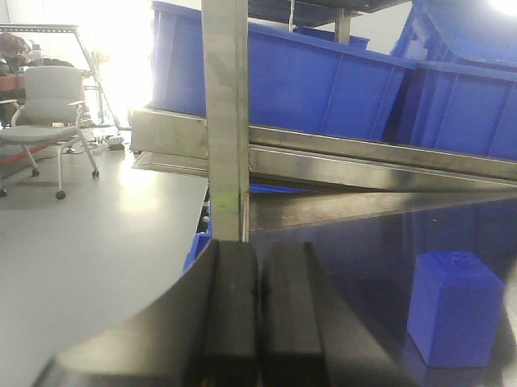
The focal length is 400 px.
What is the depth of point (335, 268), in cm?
41.7
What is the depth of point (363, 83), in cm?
71.9
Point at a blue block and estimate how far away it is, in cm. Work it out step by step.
Pixel: (456, 296)
Edge pixels: (447, 367), (463, 252)
Span in pixels = √((463 - 447)² + (367 - 252)²) = 116 px
Real span ≈ 8.2 cm
Depth = focal length · real span / span in pixels = 400 · 8.2 / 116 = 28.3 cm
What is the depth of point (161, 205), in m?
2.418
